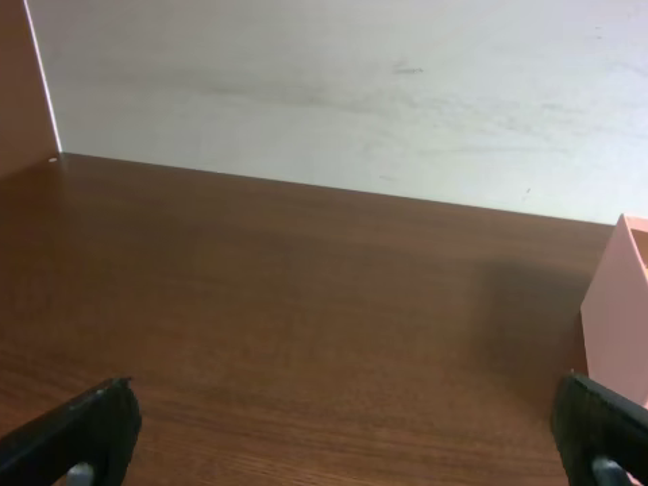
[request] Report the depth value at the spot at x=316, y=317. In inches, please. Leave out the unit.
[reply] 15.1
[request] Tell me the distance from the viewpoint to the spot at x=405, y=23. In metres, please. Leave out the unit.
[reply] 0.520
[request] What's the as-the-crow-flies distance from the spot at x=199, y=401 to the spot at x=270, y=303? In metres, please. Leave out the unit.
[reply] 0.118
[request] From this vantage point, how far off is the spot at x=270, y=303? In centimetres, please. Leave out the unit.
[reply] 40.1
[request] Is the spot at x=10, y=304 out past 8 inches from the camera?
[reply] yes
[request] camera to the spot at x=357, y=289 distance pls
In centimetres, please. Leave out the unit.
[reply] 42.5
